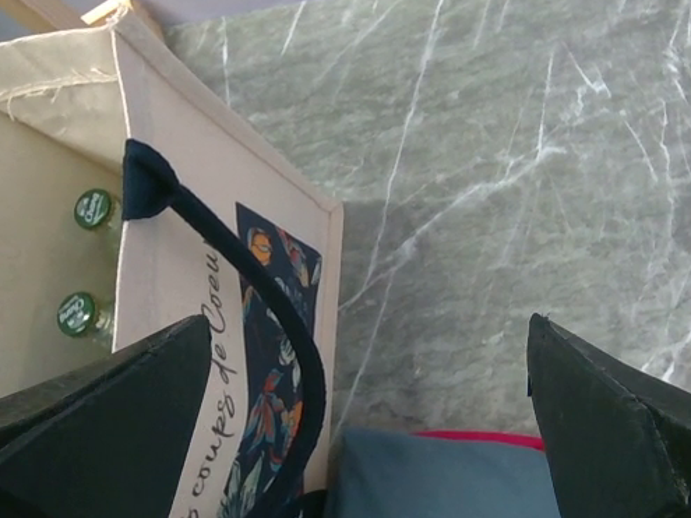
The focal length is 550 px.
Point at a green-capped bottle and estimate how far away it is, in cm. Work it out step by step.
Pixel: (84, 316)
Edge pixels: (81, 337), (94, 297)
Span in pixels = √((94 − 81)² + (337 − 297)²) = 42 px
True span ≈ 2.5 cm
Distance from the camera = focal length × true span / span in pixels = 550 × 2.5 / 42 = 32.7 cm
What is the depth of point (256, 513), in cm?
28.7
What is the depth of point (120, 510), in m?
0.101
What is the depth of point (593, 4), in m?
0.474
